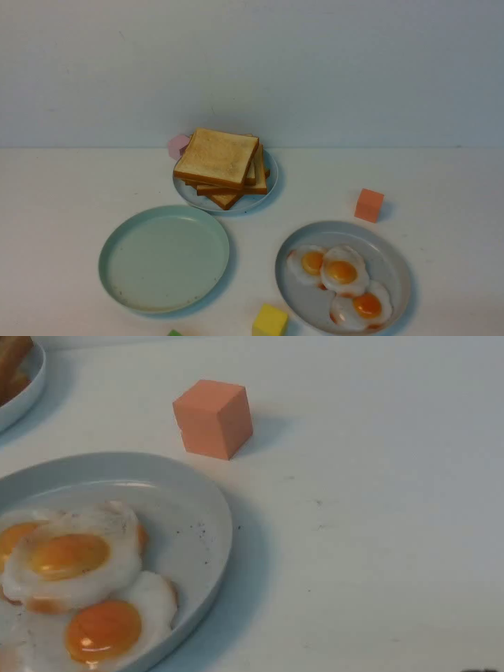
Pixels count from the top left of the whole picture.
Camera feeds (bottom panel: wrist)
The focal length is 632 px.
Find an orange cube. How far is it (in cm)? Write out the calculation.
Position in the image: (213, 417)
Endpoints: (206, 380), (221, 459)
Span in pixels = √((221 - 206)² + (459 - 380)²) = 80 px
True span ≈ 5.3 cm
Depth = focal length · true span / span in pixels = 632 · 5.3 / 80 = 41.9 cm
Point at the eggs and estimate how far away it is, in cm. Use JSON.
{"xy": [71, 561], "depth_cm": 32.9}
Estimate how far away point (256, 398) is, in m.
0.465
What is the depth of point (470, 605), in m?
0.304
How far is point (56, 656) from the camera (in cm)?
30.1
